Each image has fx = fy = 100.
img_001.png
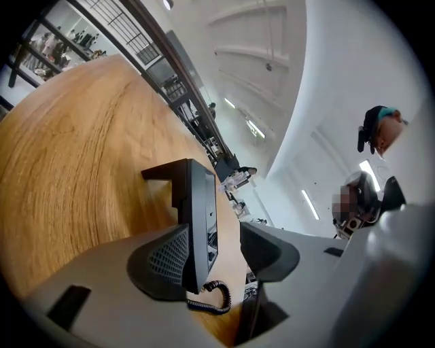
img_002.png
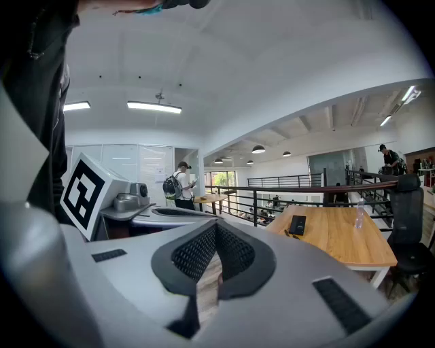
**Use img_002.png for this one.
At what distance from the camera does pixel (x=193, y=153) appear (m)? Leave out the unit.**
3.80

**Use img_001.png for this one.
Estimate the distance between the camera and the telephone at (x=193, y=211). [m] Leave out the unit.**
0.12

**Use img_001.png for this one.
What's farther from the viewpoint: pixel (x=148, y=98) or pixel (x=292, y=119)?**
pixel (x=292, y=119)

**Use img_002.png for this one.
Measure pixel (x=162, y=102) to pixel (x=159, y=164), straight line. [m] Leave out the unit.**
1.93

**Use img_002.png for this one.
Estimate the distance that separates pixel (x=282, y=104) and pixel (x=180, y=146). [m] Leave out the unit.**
2.99

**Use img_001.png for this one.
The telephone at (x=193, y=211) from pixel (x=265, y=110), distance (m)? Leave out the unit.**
4.53

